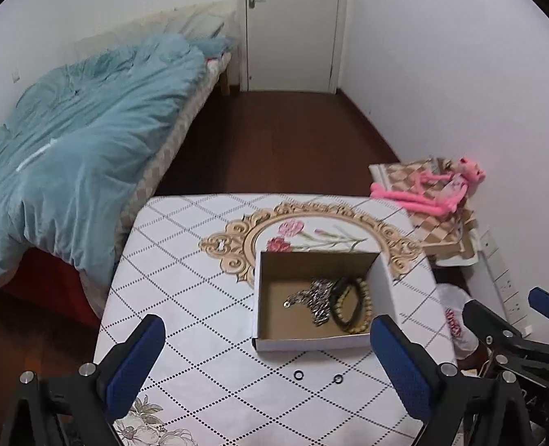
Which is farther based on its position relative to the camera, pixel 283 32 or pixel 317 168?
pixel 283 32

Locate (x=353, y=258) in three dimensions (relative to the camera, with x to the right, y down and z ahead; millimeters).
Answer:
(112, 49, 340)

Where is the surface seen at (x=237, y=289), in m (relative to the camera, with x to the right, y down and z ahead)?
(-0.054, 0.099, 0.360)

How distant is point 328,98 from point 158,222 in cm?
218.4

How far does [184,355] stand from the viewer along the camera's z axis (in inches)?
11.28

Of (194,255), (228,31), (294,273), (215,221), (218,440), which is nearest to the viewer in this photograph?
(218,440)

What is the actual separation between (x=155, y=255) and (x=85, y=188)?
174 mm

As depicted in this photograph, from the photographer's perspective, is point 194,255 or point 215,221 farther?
point 215,221

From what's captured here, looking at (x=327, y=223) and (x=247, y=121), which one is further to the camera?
(x=247, y=121)

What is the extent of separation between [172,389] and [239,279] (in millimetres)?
192

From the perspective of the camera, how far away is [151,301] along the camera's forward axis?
1.102 feet

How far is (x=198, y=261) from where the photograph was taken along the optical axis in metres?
0.390

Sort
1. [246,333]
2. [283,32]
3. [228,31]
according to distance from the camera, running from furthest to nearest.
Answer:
[283,32] → [228,31] → [246,333]

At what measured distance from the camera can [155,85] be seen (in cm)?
68.9

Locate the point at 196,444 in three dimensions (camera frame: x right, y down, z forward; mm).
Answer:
(-94, 269, 205)

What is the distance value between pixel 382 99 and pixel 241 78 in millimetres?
1316

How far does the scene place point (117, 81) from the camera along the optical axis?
0.969 m

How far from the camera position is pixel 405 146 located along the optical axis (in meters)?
1.228

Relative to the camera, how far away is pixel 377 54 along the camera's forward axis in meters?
1.318

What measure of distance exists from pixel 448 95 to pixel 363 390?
3.729 feet

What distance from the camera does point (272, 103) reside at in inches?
77.47

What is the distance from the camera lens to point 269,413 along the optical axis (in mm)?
243

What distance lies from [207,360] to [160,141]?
22.00 inches
